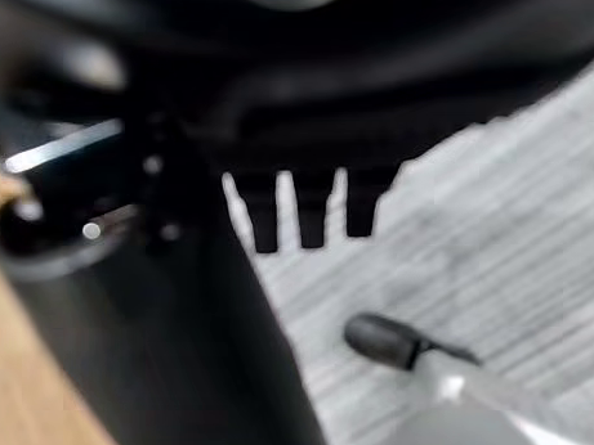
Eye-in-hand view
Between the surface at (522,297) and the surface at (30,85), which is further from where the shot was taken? the surface at (522,297)
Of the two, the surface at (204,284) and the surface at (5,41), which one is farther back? the surface at (204,284)
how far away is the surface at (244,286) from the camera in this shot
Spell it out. ten centimetres
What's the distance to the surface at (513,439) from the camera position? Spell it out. thirteen centimetres
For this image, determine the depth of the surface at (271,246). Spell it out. seventeen centimetres
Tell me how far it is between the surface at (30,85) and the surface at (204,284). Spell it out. five centimetres
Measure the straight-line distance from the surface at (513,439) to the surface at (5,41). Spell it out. seventeen centimetres
